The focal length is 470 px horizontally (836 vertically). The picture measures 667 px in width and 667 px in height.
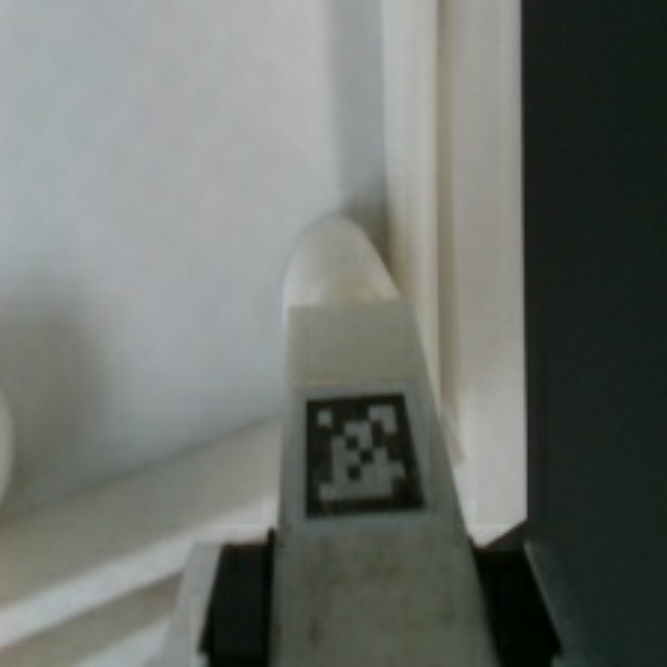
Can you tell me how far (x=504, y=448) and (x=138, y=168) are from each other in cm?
11.9

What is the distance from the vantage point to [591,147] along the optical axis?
0.163 metres

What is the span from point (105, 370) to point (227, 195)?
0.048 metres

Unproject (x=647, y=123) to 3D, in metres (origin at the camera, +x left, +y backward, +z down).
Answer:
(-0.108, -0.165, -0.040)

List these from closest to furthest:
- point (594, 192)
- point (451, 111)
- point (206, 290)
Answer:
point (451, 111) < point (206, 290) < point (594, 192)

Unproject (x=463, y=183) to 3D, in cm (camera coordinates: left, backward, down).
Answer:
(-3.4, -12.7, -2.2)

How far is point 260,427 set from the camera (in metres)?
0.156

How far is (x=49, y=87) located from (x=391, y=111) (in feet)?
0.314

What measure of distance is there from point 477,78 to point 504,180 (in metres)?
0.018

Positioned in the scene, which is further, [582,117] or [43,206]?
[582,117]

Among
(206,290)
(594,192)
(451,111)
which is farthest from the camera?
(594,192)

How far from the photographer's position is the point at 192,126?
13.5 cm

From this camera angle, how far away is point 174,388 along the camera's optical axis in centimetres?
14.8

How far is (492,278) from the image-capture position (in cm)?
13.4

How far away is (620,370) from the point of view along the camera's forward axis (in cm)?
18.3

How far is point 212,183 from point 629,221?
14.6cm

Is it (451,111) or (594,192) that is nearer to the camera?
(451,111)

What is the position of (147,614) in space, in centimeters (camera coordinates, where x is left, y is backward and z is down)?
(5.4, -13.3, 4.5)

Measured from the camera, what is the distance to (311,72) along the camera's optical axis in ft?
0.457

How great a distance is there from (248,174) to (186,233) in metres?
0.021

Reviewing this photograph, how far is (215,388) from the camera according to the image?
0.493ft

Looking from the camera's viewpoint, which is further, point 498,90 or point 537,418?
point 537,418

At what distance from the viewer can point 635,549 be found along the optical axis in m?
0.203
